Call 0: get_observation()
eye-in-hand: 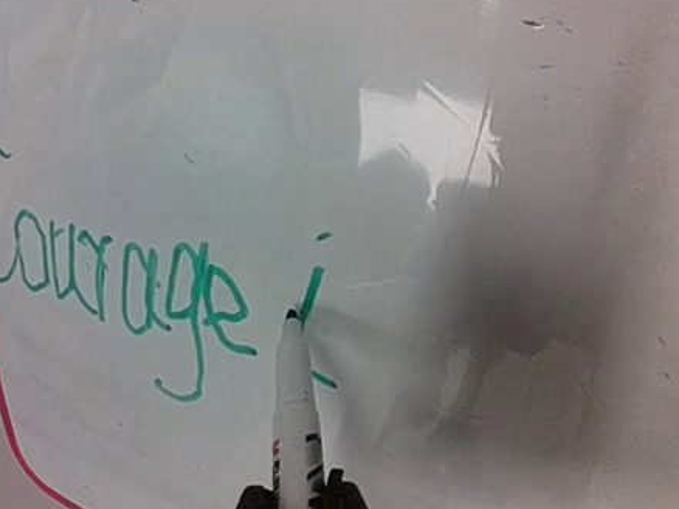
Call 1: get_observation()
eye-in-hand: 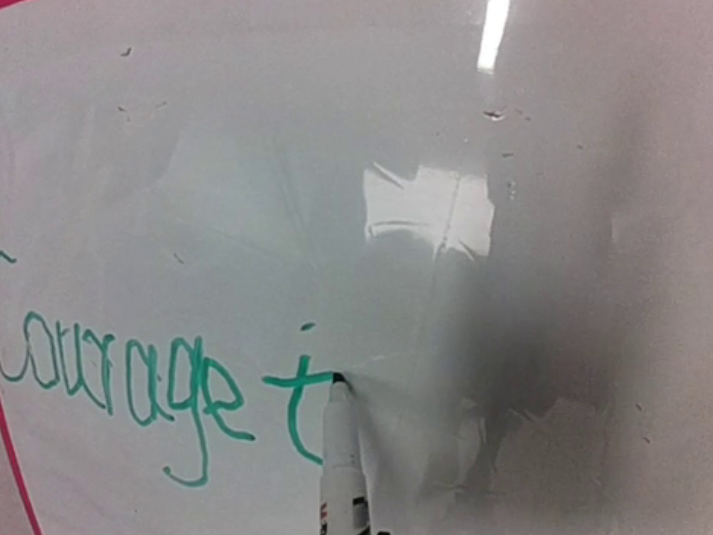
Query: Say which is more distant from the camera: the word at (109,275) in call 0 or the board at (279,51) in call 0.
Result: The word, it's more distant.
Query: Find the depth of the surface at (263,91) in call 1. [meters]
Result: 0.123 m.
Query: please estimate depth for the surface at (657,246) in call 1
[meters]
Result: That's 0.104 m.
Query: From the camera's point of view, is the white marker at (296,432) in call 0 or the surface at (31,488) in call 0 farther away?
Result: The farther one is the surface at (31,488) in call 0.
